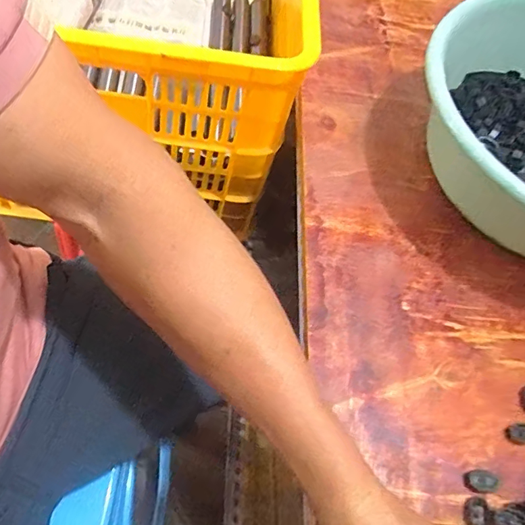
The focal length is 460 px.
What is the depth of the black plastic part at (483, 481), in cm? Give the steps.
Edges: (462, 481), (499, 481)
Physical span: about 2.5 cm
Apparent span = 499 - 462 = 37 px
Depth = focal length * physical span / apparent span = 460 * 2.5 / 37 = 31.1 cm
